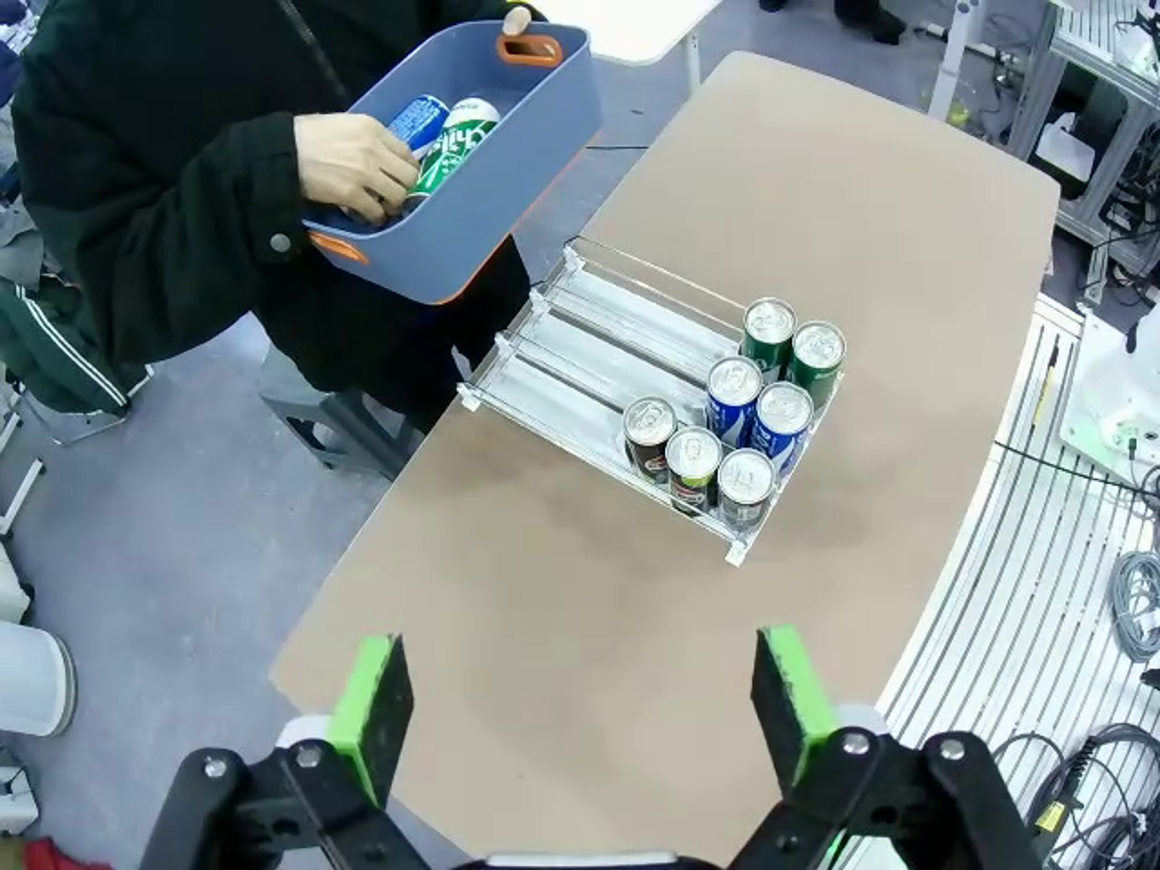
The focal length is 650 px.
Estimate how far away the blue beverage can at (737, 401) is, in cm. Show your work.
Physical size ≈ 4.5 cm
Opposite edges: (707, 394), (755, 406)
Apparent size = sqrt((755 - 707)^2 + (406 - 394)^2) = 49 px
Distance = focal length * physical size / apparent size = 650 * 4.5 / 49 = 59.7 cm
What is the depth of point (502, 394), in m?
0.779
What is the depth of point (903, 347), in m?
0.719
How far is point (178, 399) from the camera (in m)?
2.008
